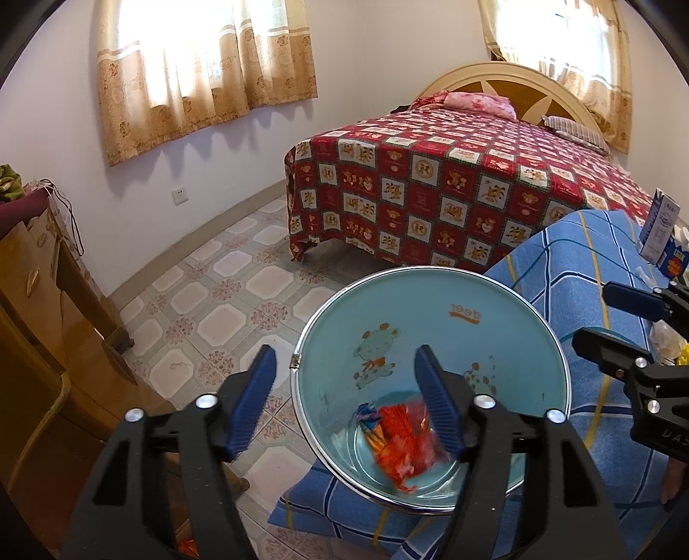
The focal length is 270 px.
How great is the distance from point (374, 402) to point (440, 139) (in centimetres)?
76.3

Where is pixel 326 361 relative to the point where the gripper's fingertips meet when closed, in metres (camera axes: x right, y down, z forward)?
(-0.017, 0.036, 0.106)

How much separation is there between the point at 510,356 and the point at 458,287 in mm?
94

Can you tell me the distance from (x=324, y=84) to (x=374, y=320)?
2.314m

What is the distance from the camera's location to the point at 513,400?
8.48 inches

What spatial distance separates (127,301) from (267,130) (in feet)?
4.706

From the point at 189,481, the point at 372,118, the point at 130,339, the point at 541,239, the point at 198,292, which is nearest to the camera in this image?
the point at 189,481

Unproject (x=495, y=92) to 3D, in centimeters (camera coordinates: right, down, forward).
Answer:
(135.5, -172.4, 163.7)

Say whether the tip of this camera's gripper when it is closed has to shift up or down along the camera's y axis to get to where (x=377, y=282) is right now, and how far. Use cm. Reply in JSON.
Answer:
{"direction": "up", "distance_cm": 3.6}

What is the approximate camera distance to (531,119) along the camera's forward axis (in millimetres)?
1585

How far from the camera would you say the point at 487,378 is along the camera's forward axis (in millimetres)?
273

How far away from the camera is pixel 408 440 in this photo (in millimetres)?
299

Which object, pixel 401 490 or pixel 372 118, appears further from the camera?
pixel 372 118

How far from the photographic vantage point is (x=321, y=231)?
105.8 cm

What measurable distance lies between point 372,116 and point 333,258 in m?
2.150

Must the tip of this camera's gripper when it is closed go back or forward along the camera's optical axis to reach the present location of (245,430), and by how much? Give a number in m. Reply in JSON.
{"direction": "back", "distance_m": 0.061}

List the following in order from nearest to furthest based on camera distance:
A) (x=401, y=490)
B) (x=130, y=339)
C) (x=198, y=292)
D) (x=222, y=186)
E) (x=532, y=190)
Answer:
1. (x=401, y=490)
2. (x=532, y=190)
3. (x=130, y=339)
4. (x=198, y=292)
5. (x=222, y=186)

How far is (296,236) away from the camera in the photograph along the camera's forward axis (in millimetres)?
1118

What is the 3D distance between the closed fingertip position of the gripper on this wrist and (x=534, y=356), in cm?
18.9

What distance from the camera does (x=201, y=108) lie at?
1046mm

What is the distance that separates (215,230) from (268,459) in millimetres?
1397

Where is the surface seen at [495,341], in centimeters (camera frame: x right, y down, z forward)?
(16.5, 6.4, 25.3)

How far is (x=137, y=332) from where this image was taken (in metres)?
0.983

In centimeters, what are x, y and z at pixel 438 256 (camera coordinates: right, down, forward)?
(30.2, -8.9, 82.1)

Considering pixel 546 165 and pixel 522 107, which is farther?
pixel 522 107

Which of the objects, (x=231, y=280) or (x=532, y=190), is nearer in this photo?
(x=532, y=190)

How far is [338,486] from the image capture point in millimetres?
281
